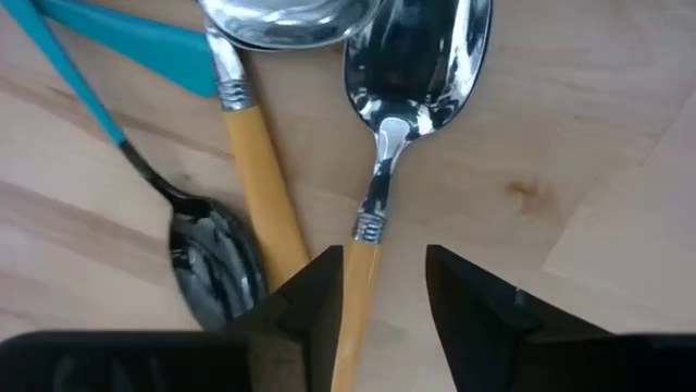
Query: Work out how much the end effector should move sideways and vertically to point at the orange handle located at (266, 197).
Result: left 1.6 in and up 0.4 in
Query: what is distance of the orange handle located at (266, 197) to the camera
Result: 5.2 in
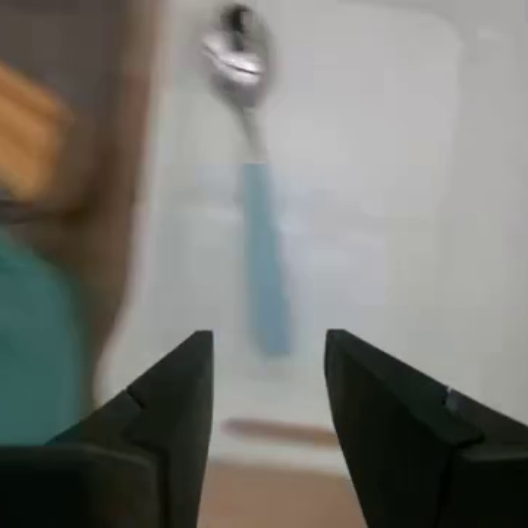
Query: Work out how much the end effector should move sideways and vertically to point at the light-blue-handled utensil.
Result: left 0.1 in and up 2.8 in
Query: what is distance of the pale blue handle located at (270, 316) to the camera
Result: 8.9 in
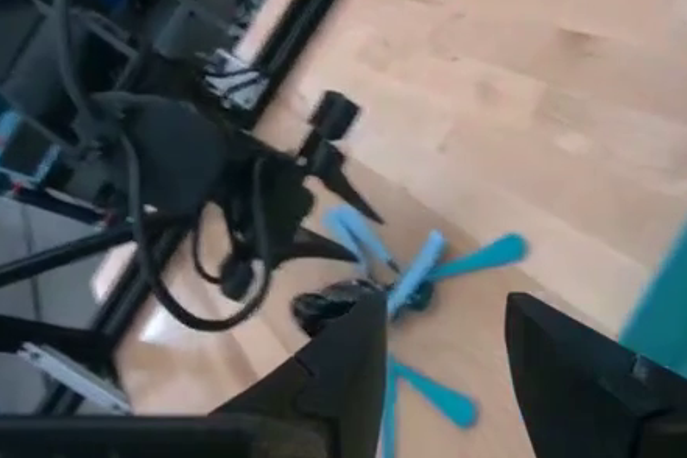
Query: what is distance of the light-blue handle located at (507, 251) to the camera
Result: 15.0 in
